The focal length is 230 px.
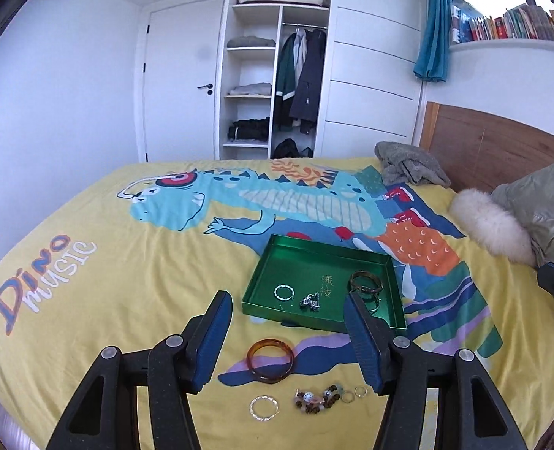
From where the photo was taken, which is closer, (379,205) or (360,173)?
(379,205)

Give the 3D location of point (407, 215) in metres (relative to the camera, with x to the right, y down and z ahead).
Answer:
(0.431, -0.034, 0.690)

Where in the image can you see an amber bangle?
(270, 360)

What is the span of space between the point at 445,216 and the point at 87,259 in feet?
3.417

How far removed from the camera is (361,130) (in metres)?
1.488

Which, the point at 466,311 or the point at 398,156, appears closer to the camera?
the point at 466,311

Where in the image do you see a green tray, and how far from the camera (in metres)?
[282,252], 0.555 metres

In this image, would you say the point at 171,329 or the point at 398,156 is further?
the point at 398,156

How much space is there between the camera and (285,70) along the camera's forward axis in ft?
4.627

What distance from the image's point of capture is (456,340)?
1.017 feet

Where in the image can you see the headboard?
(491, 142)

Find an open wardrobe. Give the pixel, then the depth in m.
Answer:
(275, 70), 1.380 m

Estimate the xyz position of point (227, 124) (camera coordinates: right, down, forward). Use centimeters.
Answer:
(-39.3, -79.1, 169.2)

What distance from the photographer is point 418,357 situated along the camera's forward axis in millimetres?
60

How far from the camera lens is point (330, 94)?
1.380 meters

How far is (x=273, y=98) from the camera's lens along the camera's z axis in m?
1.478

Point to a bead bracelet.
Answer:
[317, 397]

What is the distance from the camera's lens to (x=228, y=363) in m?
0.316

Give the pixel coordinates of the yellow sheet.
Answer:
(130, 279)

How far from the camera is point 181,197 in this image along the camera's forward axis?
79.0cm

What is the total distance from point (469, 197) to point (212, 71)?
7.206 feet

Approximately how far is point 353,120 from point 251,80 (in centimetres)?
102.2

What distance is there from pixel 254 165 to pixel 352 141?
0.816 m
